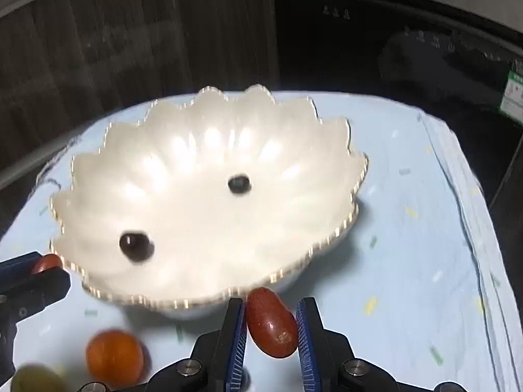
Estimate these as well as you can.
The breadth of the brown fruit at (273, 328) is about 1.7 cm.
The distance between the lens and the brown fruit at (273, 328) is 10.7 cm.
